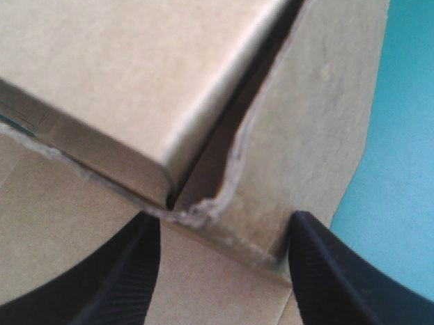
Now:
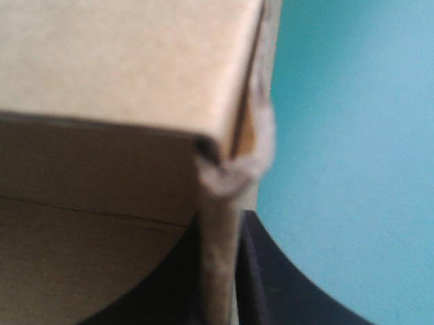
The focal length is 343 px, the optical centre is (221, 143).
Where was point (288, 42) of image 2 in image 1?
out of view
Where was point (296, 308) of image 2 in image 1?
on the gripper
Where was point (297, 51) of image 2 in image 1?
out of view
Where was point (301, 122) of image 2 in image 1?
[419, 13]
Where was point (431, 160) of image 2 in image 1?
out of view
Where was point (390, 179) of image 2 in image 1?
out of view
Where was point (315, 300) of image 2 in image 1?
on the gripper
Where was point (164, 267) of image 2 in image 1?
on the gripper
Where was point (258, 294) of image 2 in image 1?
on the gripper
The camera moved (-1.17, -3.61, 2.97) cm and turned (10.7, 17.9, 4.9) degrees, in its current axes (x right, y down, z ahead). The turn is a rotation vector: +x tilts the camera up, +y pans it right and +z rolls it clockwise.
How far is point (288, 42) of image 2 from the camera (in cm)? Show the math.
Same point in image 1: out of view, so can't triangulate
Depth ≈ 33.1 cm
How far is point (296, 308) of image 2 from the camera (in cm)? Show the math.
Same point in image 1: it moves with the camera, so can't triangulate
Depth ≈ 6.5 cm
